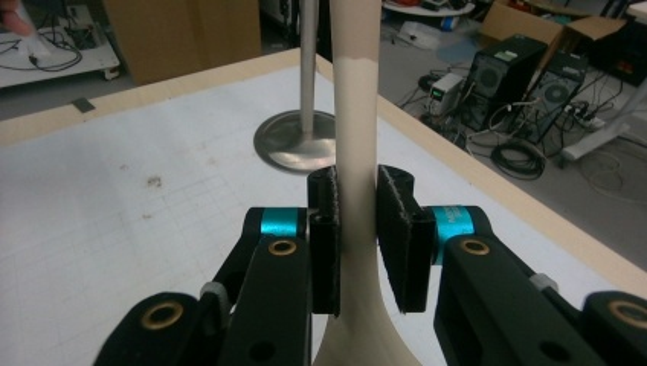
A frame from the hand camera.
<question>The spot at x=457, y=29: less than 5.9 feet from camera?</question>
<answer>no</answer>
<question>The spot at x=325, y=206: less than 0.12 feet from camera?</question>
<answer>no</answer>
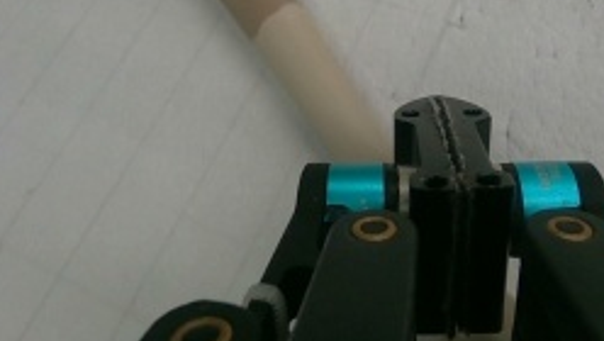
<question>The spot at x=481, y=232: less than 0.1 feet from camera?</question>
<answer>no</answer>
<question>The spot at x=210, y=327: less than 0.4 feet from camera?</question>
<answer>yes</answer>
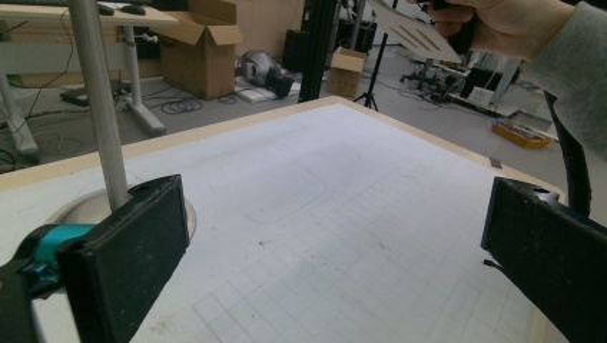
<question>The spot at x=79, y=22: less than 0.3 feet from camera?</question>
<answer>no</answer>
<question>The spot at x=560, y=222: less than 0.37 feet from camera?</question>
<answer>yes</answer>
